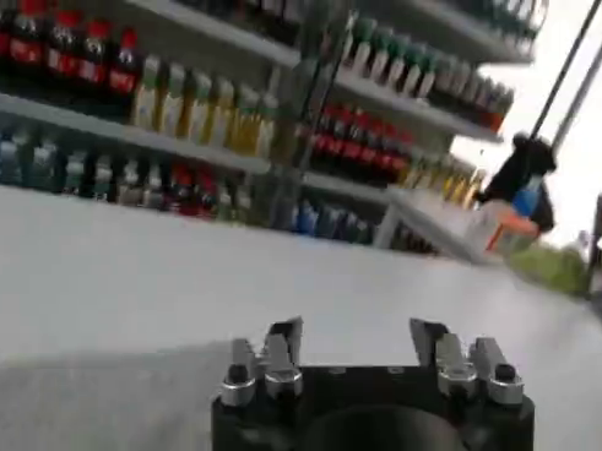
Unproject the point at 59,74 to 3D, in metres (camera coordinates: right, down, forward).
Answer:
(-0.630, -0.396, 1.114)

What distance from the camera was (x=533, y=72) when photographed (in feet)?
7.609

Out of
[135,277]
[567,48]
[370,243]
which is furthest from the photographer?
[567,48]

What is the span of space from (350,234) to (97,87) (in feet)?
3.147

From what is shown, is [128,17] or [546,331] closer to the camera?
[546,331]

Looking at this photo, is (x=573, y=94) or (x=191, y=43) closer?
(x=191, y=43)

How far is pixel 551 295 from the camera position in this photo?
0.821 meters

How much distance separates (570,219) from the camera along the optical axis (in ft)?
9.830

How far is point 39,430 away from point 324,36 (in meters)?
1.155

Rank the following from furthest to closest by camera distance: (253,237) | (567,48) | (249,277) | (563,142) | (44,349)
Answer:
(563,142), (567,48), (253,237), (249,277), (44,349)

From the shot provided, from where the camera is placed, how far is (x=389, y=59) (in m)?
1.422

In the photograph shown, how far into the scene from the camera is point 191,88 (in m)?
1.258

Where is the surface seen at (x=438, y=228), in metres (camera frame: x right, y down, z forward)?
(0.390, 0.009, 1.120)

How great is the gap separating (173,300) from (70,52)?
1004 mm

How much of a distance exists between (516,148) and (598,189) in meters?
2.127

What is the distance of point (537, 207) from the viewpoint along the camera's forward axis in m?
1.395

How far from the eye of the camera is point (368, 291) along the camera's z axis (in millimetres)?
550

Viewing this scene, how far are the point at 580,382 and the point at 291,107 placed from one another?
1.050m

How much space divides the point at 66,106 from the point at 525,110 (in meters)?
2.429

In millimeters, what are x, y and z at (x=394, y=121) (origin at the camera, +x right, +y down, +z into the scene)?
(430, -475, 1835)

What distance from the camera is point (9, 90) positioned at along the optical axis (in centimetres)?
109.5

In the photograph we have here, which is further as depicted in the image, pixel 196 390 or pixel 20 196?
pixel 20 196

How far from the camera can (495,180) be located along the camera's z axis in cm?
146.6
